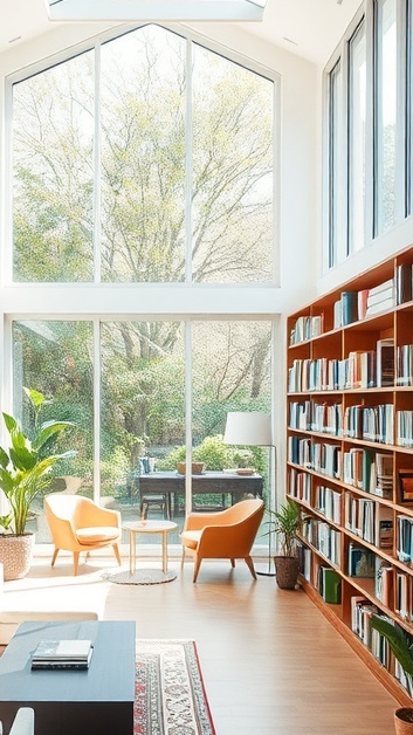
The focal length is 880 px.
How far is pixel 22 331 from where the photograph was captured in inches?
376

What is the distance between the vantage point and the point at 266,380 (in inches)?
382

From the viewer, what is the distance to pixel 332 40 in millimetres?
8610

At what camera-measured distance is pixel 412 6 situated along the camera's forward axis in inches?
249

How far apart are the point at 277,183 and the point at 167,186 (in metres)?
1.20

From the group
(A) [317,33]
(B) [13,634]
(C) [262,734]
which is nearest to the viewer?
(C) [262,734]

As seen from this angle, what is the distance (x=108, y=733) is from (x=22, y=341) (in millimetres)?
6023

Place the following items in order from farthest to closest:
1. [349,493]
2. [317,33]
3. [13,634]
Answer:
[317,33], [349,493], [13,634]

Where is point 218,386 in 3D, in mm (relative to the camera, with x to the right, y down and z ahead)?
(125, 214, 9662)

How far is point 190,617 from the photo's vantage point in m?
6.98

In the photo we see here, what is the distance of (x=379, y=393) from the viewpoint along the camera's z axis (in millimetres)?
6284

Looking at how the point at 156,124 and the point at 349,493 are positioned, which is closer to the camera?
the point at 349,493

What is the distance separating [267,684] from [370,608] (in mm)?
1020

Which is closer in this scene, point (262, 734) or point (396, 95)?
point (262, 734)

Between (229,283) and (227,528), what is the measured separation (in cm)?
280

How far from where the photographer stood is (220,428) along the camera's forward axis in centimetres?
960

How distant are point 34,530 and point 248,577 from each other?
2.39 meters

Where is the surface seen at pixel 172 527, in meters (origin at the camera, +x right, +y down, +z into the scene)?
(-0.33, 1.56, 8.56)

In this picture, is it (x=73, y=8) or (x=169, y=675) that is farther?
(x=73, y=8)

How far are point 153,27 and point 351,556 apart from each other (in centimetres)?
626

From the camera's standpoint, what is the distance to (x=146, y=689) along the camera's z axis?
5220 millimetres

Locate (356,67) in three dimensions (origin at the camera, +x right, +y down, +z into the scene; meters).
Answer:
(1.36, -2.74, 8.14)

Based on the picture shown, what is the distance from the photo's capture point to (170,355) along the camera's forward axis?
9.64 meters
